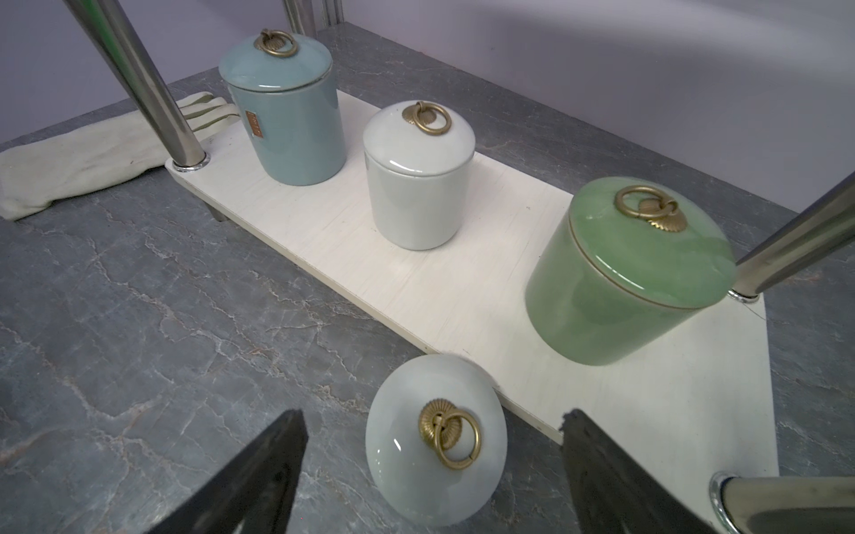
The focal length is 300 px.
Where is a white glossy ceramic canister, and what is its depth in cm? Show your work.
Location: (417, 138)
Edge pixels: (367, 175), (469, 175)
Apparent span = 469 − 367 = 102 px
Physical span ≈ 6.7 cm
Depth = focal length × physical span ÷ apparent span = 300 × 6.7 ÷ 102 = 19.7 cm
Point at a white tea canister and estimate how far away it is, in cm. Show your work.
Location: (434, 429)
Edge pixels: (365, 440), (506, 440)
Apparent span = 506 − 365 = 141 px
Physical span ≈ 7.3 cm
Depth = focal length × physical span ÷ apparent span = 300 × 7.3 ÷ 141 = 15.5 cm
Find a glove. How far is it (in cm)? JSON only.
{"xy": [81, 175], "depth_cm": 33.1}
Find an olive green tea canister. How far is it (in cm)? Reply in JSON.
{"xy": [637, 264], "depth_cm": 13.7}
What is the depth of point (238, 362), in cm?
24.7
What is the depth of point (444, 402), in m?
0.156
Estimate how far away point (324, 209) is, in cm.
26.1
